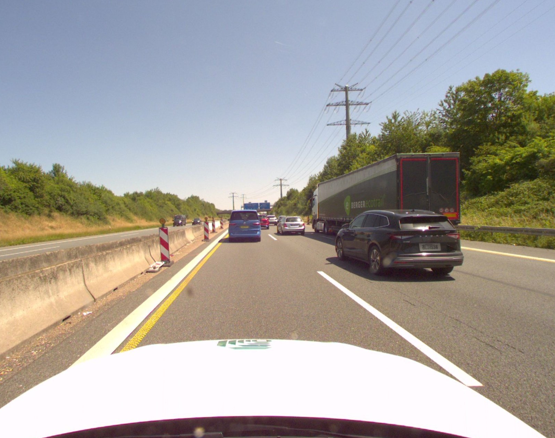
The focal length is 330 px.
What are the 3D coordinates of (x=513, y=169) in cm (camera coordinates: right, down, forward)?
(1601, -340, 2507)

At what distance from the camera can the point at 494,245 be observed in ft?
53.3

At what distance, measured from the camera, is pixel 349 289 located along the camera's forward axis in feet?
22.5

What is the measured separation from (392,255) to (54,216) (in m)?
50.3

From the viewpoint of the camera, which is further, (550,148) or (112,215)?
(112,215)

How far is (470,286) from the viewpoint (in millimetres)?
7278

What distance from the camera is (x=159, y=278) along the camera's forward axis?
7.99 meters

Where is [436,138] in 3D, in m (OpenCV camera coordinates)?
(17.80, -9.13, 40.58)

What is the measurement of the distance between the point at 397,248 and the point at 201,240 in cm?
1552

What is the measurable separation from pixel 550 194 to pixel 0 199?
5008 centimetres

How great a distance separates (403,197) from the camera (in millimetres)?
13741

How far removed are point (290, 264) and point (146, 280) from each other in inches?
173

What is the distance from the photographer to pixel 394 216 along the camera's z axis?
27.1 feet

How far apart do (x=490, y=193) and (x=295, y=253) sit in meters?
19.3

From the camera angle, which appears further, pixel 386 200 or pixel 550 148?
pixel 550 148

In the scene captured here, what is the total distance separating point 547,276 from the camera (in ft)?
27.7

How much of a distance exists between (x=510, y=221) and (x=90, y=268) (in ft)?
64.4

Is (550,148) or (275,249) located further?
(550,148)

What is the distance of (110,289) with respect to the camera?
252 inches

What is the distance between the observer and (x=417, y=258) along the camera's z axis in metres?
7.67

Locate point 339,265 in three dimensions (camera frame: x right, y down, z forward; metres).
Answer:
(1.77, 1.36, 10.23)

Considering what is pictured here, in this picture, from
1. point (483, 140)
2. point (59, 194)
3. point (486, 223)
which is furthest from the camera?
point (59, 194)

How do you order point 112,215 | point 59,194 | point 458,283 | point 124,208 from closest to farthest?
point 458,283 → point 59,194 → point 112,215 → point 124,208
